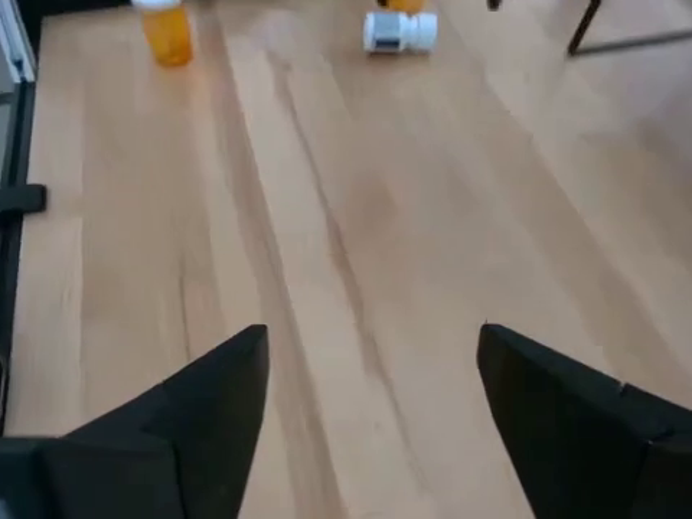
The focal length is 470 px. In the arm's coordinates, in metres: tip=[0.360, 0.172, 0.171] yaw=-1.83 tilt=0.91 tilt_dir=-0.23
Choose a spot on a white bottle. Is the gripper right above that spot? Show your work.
White bottle: pixel (398, 33)
Spot straight below the gripper: (356, 464)
Offset right in the image ≈ 0.048 m
Offset up in the image ≈ 0.376 m
Image right, in the arm's axes = (cos(yaw), sin(yaw)) = (cos(-1.83), sin(-1.83)) = (-0.256, -0.967)
Image up, in the arm's axes = (-sin(yaw), cos(yaw)) = (0.967, -0.256)
Move = offset right × image right + offset up × image up = 0.048 × (-0.256, -0.967) + 0.376 × (0.967, -0.256) = (0.351, -0.143) m
New position = tip + move = (0.360, 0.172) + (0.351, -0.143) = (0.711, 0.029) m
Length of the move = √(0.351² + (-0.143)²) = 0.379 m
Lined up (within 0.02 m)? 0.379 ≥ 0.02, so no
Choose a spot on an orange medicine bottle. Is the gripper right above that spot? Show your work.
Orange medicine bottle: pixel (167, 29)
Spot straight below the gripper: (356, 464)
Offset right in the image ≈ -0.165 m
Offset up in the image ≈ 0.362 m
Image right, in the arm's axes = (cos(yaw), sin(yaw)) = (cos(-1.83), sin(-1.83)) = (-0.256, -0.967)
Image up, in the arm's axes = (-sin(yaw), cos(yaw)) = (0.967, -0.256)
Move = offset right × image right + offset up × image up = -0.165 × (-0.256, -0.967) + 0.362 × (0.967, -0.256) = (0.392, 0.067) m
New position = tip + move = (0.360, 0.172) + (0.392, 0.067) = (0.752, 0.239) m
Length of the move = √(0.392² + 0.067²) = 0.398 m
Lined up (within 0.02 m)? 0.398 ≥ 0.02, so no
